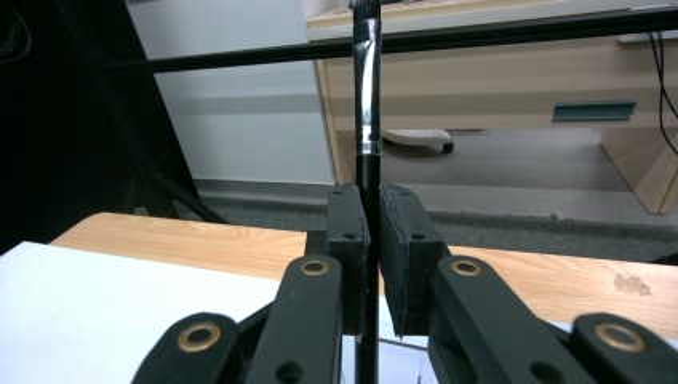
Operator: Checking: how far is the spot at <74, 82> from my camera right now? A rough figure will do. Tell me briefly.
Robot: The z-distance from the camera to the spot at <74, 82> is 122 cm.
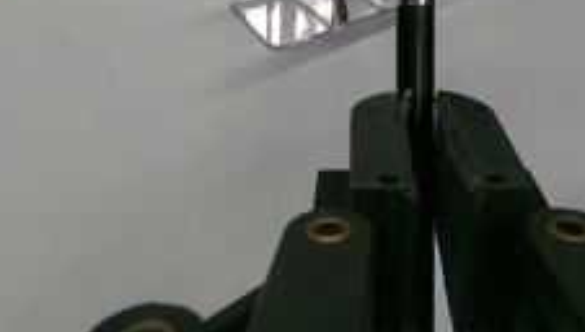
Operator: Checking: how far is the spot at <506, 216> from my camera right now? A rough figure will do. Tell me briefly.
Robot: The z-distance from the camera to the spot at <506, 216> is 7 cm.
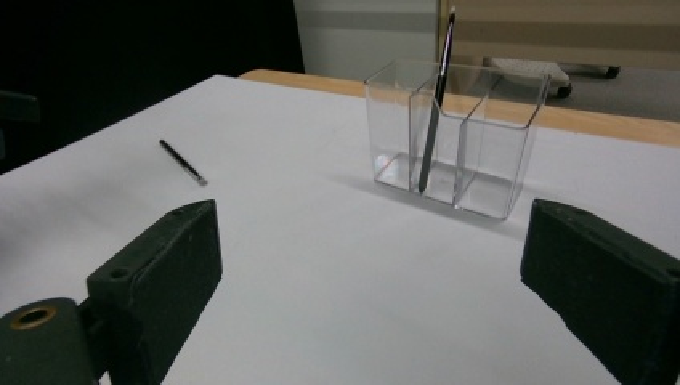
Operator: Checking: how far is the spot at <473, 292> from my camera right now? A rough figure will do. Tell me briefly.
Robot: The z-distance from the camera to the spot at <473, 292> is 23 cm.
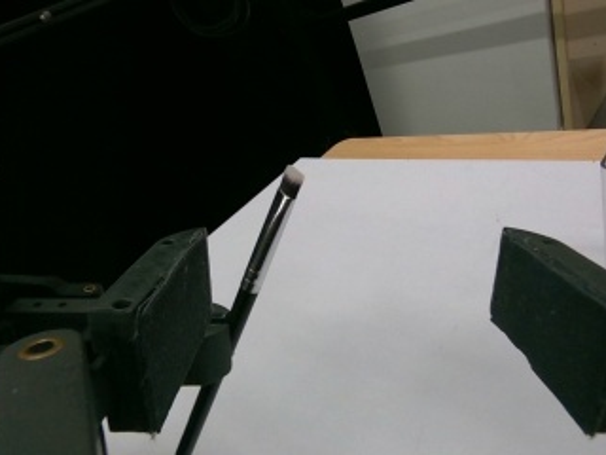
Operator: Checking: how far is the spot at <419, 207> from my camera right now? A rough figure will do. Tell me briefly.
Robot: The z-distance from the camera to the spot at <419, 207> is 42 cm.
